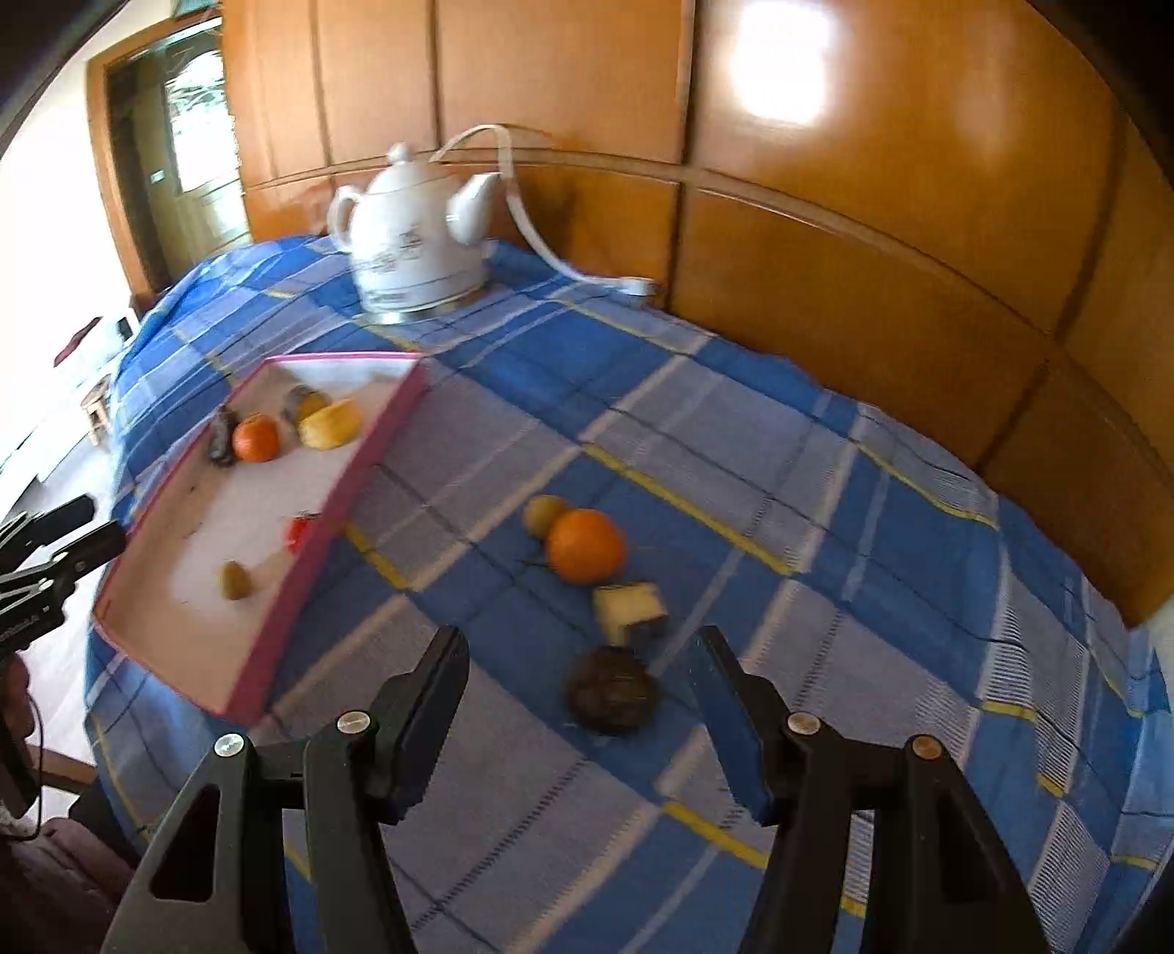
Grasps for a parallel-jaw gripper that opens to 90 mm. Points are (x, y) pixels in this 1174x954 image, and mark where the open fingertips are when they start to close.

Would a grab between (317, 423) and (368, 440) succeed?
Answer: No

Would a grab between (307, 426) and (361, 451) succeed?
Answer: No

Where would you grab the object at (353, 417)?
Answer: [[312, 457], [362, 408]]

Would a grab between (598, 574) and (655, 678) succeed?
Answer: No

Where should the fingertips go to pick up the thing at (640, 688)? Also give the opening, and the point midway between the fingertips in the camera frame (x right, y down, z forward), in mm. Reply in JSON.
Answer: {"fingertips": [[553, 654], [674, 669]], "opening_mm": 61, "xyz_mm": [18, 75, 216]}

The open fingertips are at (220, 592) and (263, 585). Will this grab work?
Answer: Yes

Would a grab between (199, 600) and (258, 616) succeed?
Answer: No

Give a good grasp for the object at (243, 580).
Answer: [[222, 615], [261, 562]]

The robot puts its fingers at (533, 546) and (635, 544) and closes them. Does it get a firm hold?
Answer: Yes

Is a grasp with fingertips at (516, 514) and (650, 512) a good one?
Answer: No

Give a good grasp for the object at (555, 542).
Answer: [[530, 552], [641, 562]]

